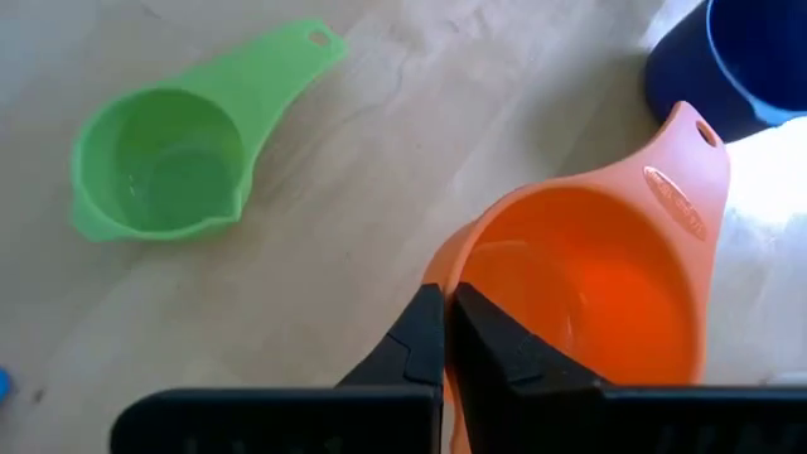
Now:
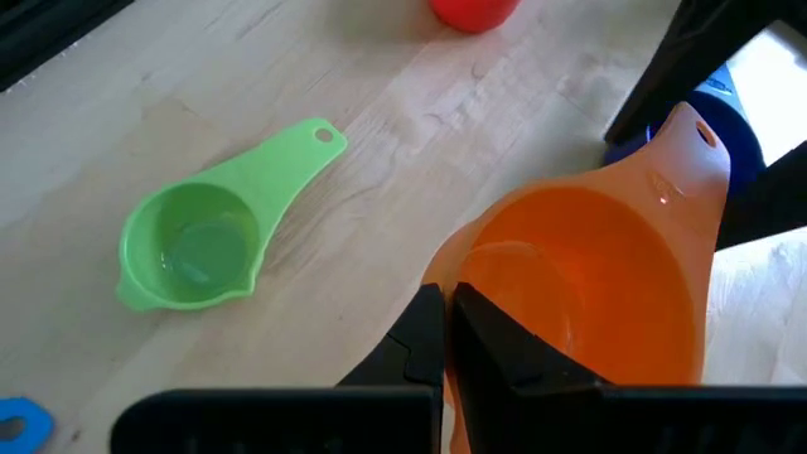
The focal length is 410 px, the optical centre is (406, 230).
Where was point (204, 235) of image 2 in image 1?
[180, 157]
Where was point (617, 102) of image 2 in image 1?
[657, 11]
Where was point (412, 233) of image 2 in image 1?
[426, 158]
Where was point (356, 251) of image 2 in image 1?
[360, 178]
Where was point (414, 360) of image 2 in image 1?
on the gripper
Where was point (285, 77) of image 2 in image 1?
out of view
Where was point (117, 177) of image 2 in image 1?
[70, 88]
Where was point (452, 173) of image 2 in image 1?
[469, 89]
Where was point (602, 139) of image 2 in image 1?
[642, 53]
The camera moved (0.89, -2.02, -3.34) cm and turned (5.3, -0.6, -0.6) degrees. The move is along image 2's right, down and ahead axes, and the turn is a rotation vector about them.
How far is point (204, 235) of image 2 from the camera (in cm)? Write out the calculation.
In image 1: (180, 157)
Lens distortion: small
Without the rotation = (180, 157) rotated by (-5.3, 0.6, 0.6) degrees = (189, 194)
Shift in y = 194 - 235 = -41 px
Pixels from centre = 194 - 230 = -36 px
Depth = (focal length * move down - pixels from centre * move ahead) / shift = (410 * (-2.02) - (-36) * (-3.34)) / (-41) = (-828.2 - 120.24) / (-41) = -948.44 / (-41) = 23.1 cm
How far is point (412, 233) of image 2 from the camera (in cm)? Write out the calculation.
In image 1: (426, 158)
Lens distortion: small
Without the rotation = (426, 158) rotated by (-5.3, 0.6, 0.6) degrees = (431, 197)
Shift in y = 197 - 233 = -36 px
Pixels from centre = 197 - 230 = -33 px
Depth = (focal length * move down - pixels from centre * move ahead) / shift = (410 * (-2.02) - (-33) * (-3.34)) / (-36) = (-828.2 - 110.22) / (-36) = -938.42 / (-36) = 26.1 cm
